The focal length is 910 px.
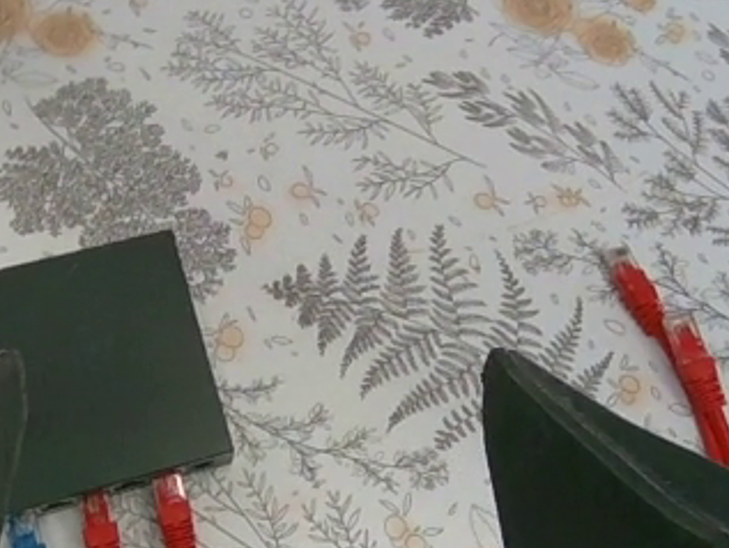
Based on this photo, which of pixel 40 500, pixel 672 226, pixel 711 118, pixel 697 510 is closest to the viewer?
pixel 697 510

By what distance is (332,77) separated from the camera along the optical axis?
1.500 feet

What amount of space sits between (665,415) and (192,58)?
0.916 feet

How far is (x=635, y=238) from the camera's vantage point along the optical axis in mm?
448

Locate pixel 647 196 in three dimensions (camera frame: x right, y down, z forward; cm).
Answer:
(13.7, -3.8, 45.9)

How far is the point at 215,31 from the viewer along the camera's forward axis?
1.499 feet

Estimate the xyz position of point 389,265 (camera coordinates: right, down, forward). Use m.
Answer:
(0.011, -0.004, 0.421)

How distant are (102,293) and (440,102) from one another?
198 millimetres

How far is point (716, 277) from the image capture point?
44.7cm

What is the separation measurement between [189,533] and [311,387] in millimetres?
82

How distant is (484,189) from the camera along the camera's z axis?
0.445 metres

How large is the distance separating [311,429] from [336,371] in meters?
0.028

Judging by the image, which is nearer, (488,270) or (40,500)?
(40,500)

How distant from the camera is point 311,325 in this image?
0.403 m

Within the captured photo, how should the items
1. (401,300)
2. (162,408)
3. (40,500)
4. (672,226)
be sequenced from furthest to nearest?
(672,226) → (401,300) → (162,408) → (40,500)

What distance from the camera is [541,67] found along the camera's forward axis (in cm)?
48.0

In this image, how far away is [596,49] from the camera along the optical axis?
49.1cm

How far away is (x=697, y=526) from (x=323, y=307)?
0.328 m

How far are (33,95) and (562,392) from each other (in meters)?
0.368

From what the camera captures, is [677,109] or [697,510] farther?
[677,109]

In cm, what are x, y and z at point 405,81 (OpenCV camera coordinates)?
(2.0, -9.8, 46.3)

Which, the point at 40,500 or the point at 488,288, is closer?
the point at 40,500

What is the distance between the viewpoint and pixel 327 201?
429mm
